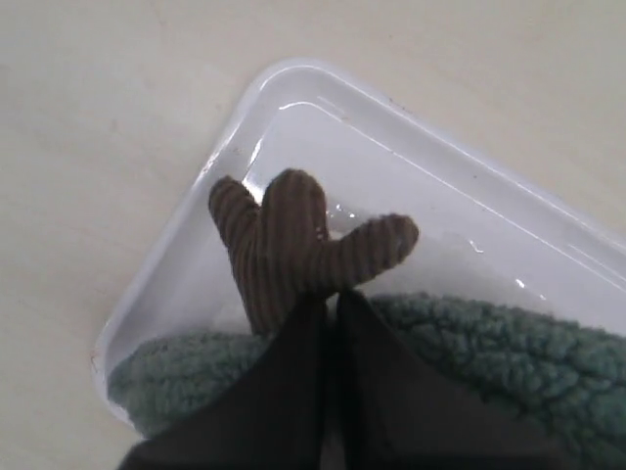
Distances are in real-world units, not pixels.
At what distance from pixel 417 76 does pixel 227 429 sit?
21.0 cm

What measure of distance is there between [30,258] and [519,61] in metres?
0.26

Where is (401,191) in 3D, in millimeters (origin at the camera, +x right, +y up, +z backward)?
(44, 12, -237)

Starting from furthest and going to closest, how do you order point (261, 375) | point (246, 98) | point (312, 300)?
point (246, 98), point (312, 300), point (261, 375)

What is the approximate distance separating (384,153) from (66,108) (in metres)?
0.16

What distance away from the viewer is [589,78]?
9.42 inches

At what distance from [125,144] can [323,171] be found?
0.10 meters

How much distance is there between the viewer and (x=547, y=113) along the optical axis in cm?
23.9

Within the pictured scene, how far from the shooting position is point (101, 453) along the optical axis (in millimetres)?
237

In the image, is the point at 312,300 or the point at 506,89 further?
the point at 506,89

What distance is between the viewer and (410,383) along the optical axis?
0.07 m

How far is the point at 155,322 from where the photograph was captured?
9.31 inches

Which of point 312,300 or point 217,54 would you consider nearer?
point 312,300

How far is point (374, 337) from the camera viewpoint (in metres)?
0.09

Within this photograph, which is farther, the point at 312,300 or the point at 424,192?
the point at 424,192

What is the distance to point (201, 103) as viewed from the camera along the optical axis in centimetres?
23.5

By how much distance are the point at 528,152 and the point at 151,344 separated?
0.666 feet

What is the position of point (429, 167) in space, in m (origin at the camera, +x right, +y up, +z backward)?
(0.058, 0.024, -0.237)

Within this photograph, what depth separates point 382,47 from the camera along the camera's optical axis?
0.24m

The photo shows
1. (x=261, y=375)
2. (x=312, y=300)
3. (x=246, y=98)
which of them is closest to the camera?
(x=261, y=375)

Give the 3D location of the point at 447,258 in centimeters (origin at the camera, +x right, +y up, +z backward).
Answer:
(6.7, -2.1, -23.8)

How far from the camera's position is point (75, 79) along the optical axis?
0.770 feet

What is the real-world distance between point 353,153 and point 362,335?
6.09 inches
